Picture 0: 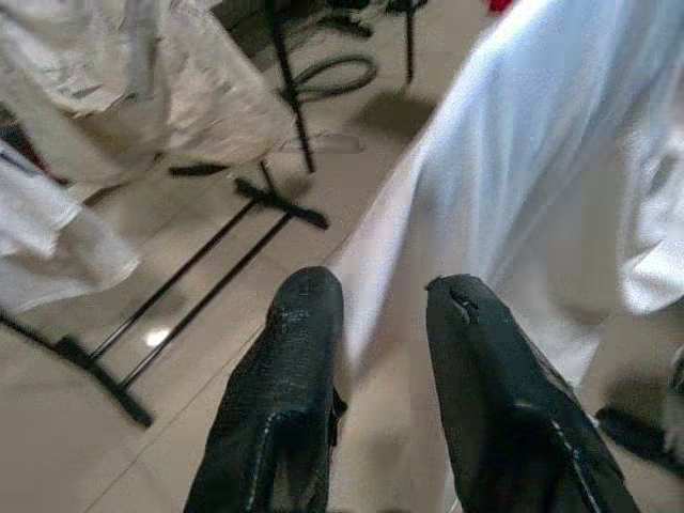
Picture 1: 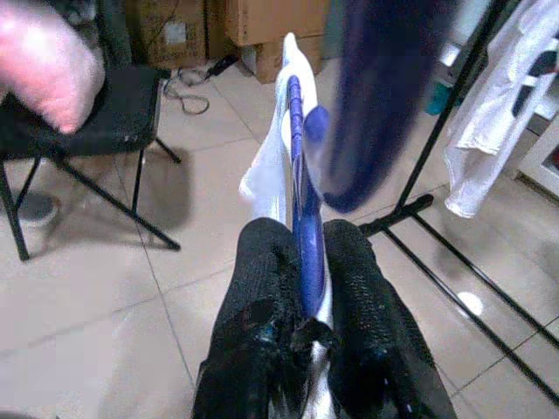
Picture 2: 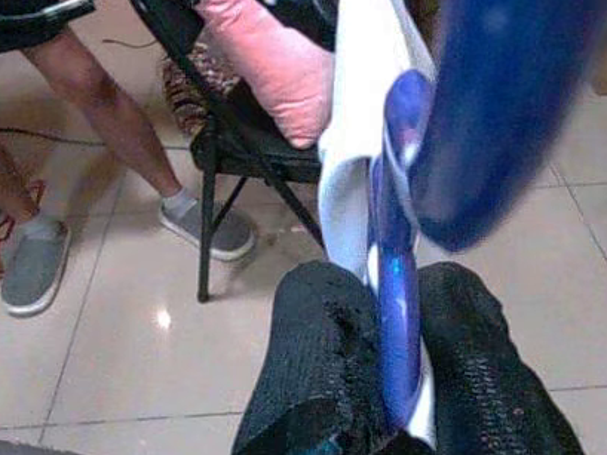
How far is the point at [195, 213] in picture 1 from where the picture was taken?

112.6cm.

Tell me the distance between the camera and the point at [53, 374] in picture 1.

It's roughly 81.1cm from the lens.

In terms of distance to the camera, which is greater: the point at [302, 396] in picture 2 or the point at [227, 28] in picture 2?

My answer is the point at [227, 28] in picture 2.

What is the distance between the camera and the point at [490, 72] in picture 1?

About 73.6cm.

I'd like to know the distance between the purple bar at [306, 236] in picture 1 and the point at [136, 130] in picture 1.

Somewhere around 84.1cm.

